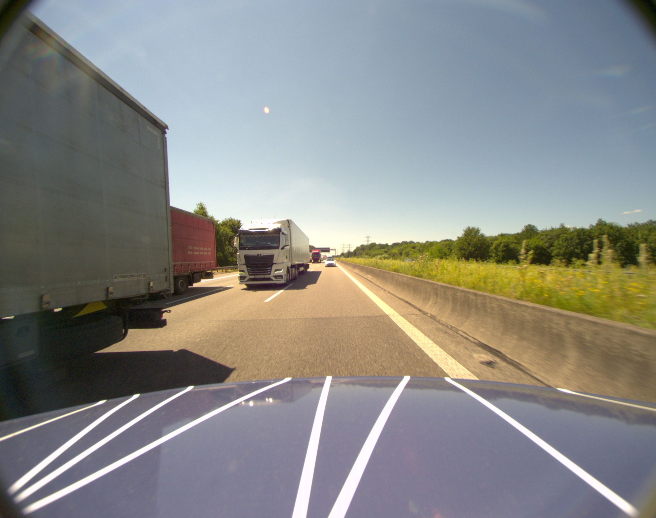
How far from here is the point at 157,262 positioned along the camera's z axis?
3.81 m

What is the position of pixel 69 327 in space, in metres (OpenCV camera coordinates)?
(-3.30, 0.84, 2.93)

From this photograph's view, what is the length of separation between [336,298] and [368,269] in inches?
287

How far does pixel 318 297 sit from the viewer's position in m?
9.70

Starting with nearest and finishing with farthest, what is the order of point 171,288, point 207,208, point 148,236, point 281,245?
1. point 148,236
2. point 171,288
3. point 281,245
4. point 207,208

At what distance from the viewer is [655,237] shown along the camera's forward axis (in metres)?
54.6

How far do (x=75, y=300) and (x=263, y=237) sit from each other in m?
11.7

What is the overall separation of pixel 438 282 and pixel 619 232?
86437 millimetres

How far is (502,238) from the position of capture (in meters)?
73.3

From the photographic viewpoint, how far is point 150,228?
12.2 ft

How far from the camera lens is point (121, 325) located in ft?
11.5

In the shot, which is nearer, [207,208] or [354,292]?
[354,292]

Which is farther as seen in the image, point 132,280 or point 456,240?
point 456,240

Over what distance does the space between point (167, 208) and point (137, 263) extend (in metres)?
1.20

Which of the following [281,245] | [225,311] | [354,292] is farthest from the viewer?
[281,245]

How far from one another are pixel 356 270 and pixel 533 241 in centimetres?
7660

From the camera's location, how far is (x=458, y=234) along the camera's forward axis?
7477cm

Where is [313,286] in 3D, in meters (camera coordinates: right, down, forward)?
(-0.94, 1.46, 13.44)

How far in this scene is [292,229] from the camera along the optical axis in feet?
50.2

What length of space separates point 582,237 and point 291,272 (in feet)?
270

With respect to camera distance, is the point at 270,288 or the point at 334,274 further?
the point at 334,274

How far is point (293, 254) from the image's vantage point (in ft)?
50.3

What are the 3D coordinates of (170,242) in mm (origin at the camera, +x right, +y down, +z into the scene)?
(-2887, -356, 4203)
